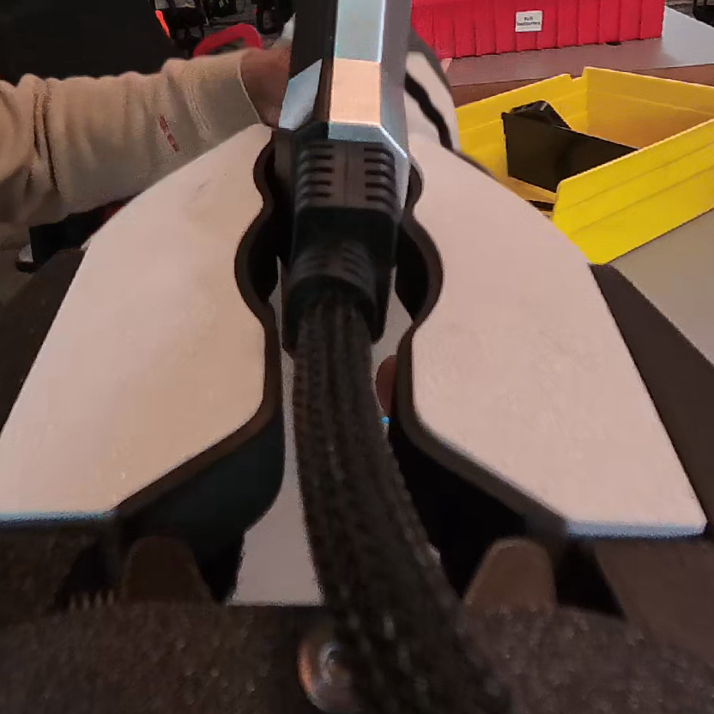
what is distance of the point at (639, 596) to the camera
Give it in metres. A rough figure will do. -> 0.07 m.
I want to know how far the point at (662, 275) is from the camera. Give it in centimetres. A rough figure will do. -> 58 cm.
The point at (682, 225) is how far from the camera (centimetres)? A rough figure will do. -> 64 cm.
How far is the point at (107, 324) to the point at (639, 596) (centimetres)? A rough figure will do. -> 6 cm.
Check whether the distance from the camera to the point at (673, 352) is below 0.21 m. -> Yes.
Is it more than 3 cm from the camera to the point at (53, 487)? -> Yes.
